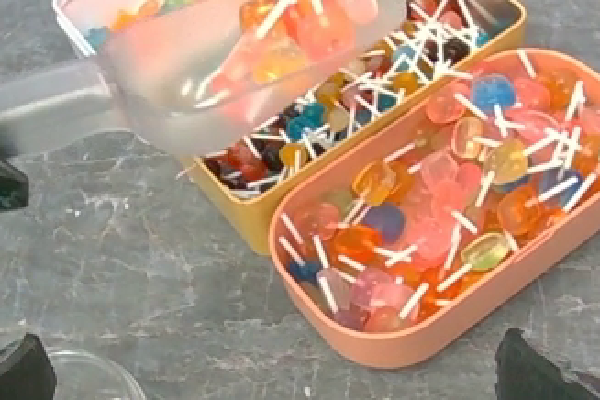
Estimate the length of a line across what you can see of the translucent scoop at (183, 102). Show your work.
Actual size ≈ 5.1 cm
Edges: (149, 18), (203, 152)
Size in the image = sqrt((203 - 149)^2 + (152 - 18)^2) = 144 px
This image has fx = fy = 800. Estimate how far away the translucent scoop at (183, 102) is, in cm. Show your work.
Distance = focal length * actual size / size in the image = 800 * 5.1 / 144 = 28.3 cm
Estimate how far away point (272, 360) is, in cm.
39.9
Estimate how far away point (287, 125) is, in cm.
44.8
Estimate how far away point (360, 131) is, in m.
0.399
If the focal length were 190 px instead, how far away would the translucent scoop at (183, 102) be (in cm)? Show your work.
Distance = focal length * actual size / size in the image = 190 * 5.1 / 144 = 6.7 cm
